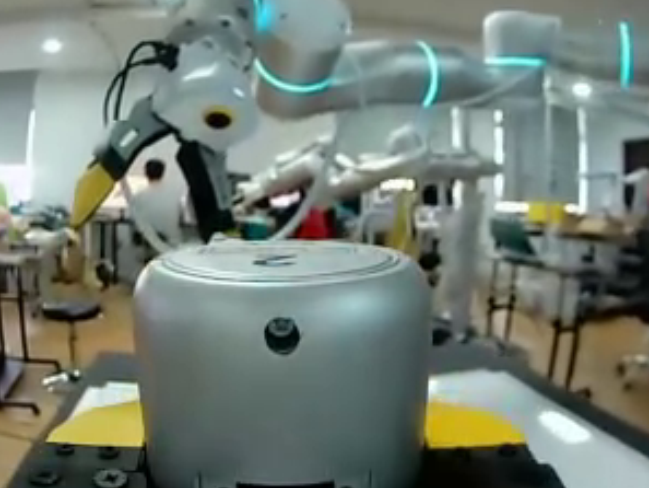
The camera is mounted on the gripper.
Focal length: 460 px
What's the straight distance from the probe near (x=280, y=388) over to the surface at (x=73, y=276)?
Roughly 403.3 cm
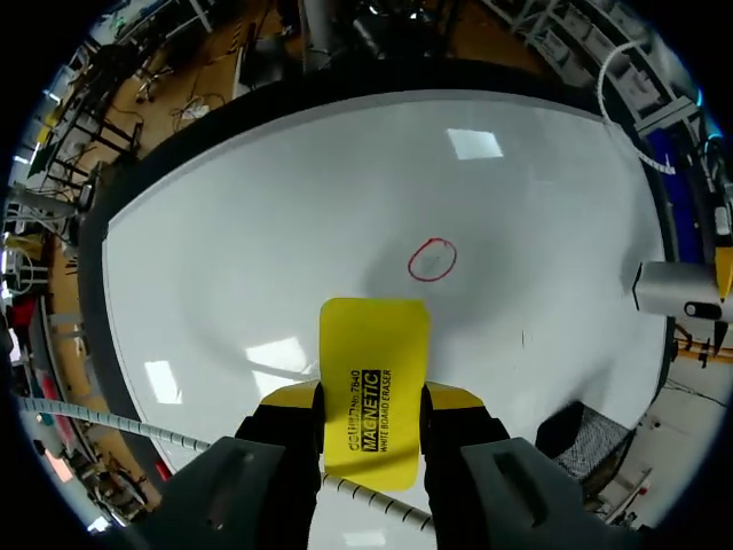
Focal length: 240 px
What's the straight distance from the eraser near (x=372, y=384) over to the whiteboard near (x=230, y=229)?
Roughly 16.3 cm
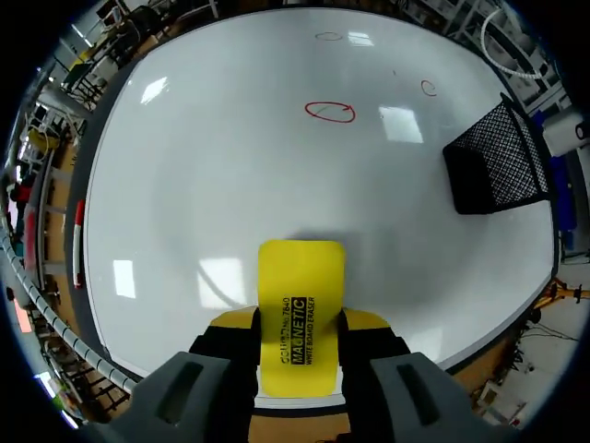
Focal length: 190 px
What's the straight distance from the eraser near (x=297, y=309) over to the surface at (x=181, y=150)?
Roughly 17.4 cm
